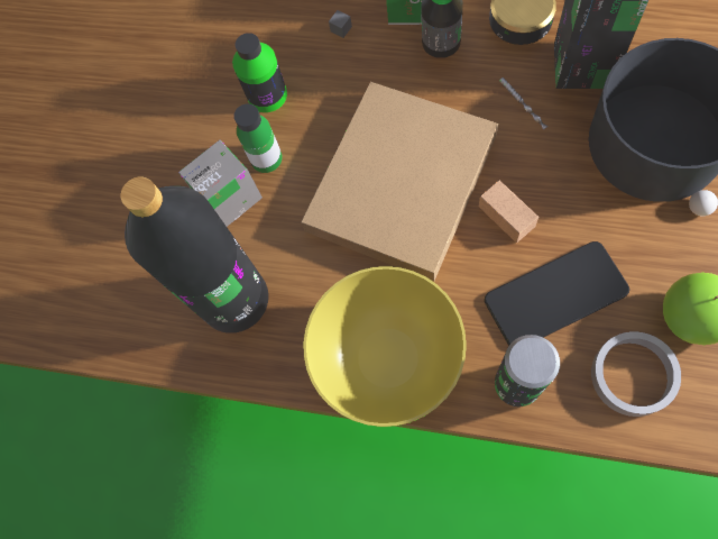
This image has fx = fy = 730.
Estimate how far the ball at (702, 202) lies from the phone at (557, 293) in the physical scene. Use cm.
20.1
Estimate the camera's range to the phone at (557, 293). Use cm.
85.6
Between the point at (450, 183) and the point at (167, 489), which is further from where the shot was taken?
point at (167, 489)
